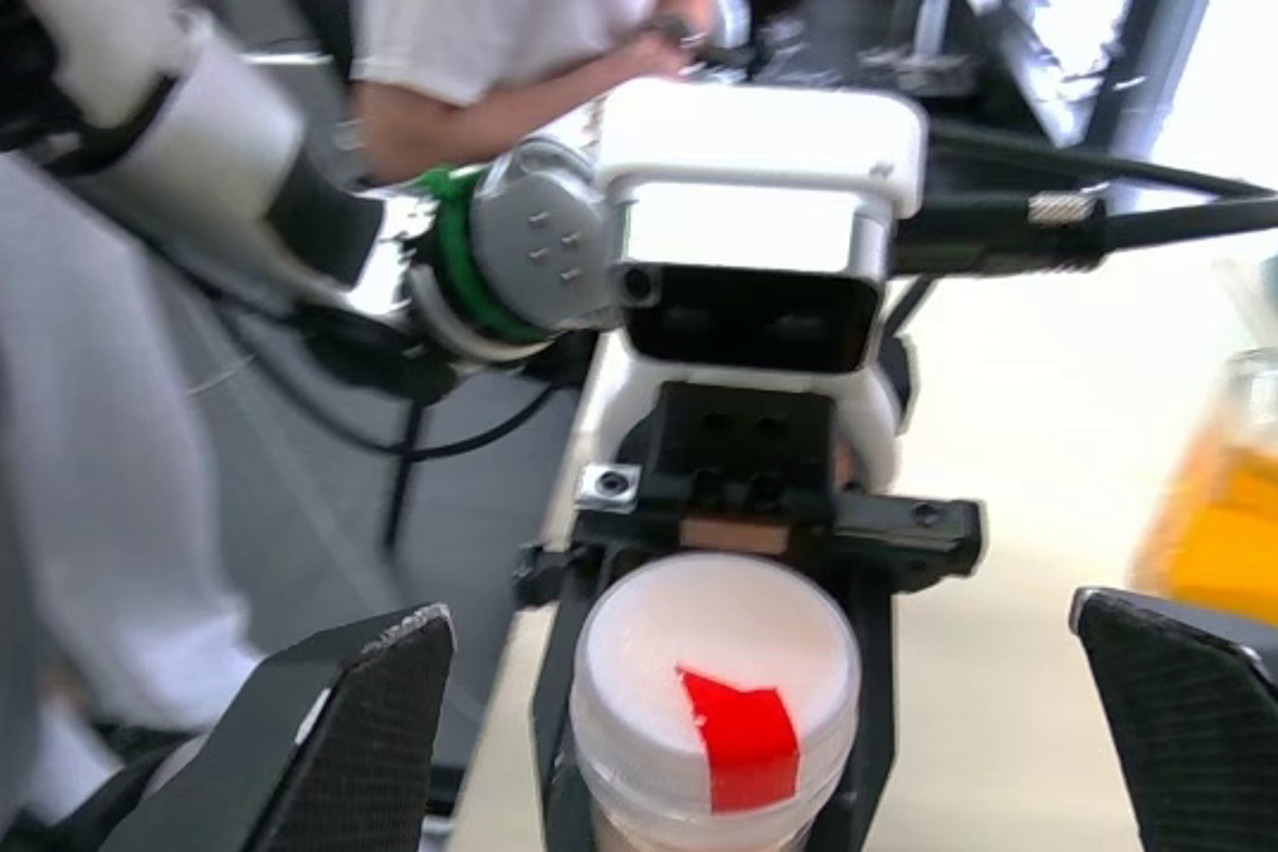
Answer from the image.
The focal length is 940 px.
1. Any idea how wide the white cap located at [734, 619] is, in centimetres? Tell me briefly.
The white cap located at [734, 619] is roughly 3.6 centimeters across.
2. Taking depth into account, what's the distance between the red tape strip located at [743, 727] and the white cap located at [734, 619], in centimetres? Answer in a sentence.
Measured point to point, the red tape strip located at [743, 727] and the white cap located at [734, 619] are 1.7 centimeters apart.
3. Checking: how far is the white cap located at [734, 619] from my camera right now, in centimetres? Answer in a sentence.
The camera sees the white cap located at [734, 619] at a depth of 12.4 centimeters.
